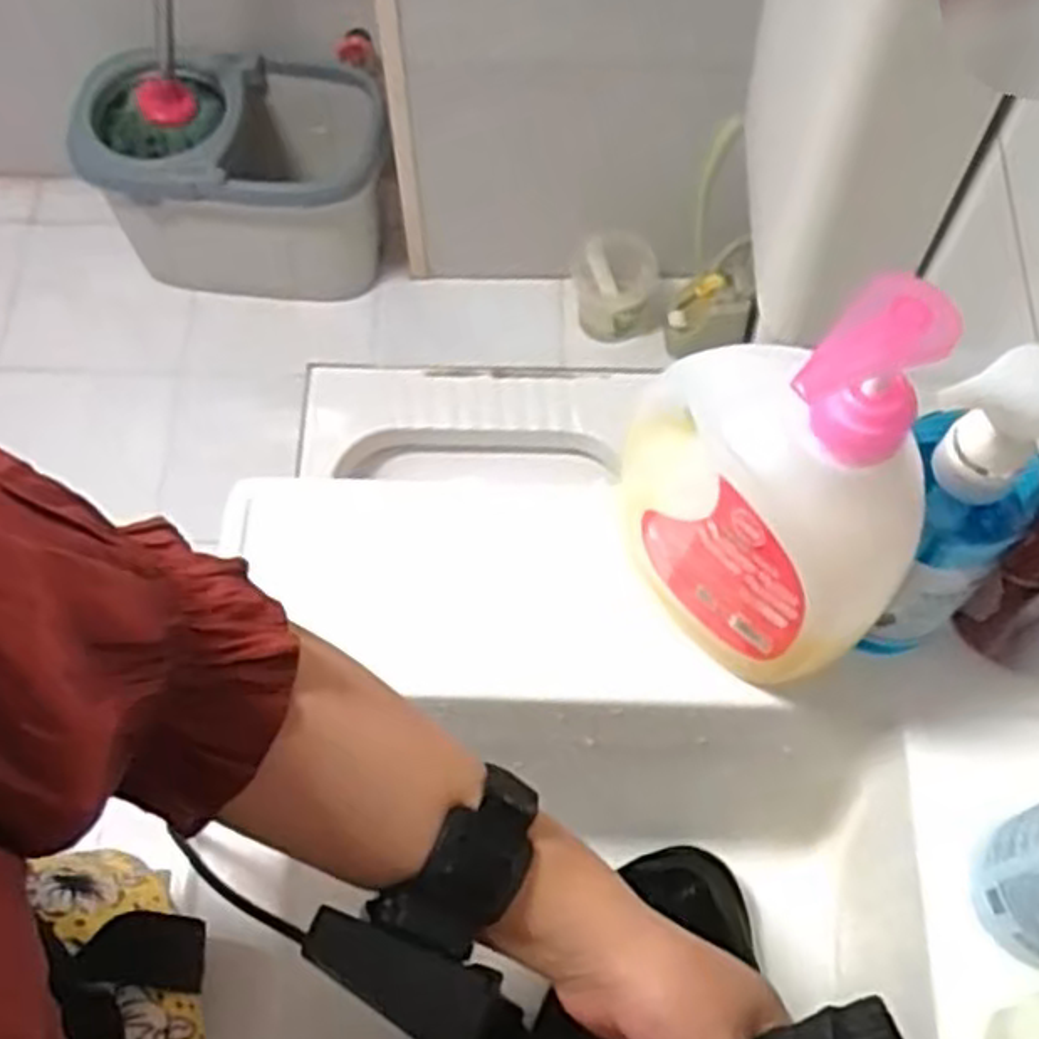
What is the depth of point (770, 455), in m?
0.413
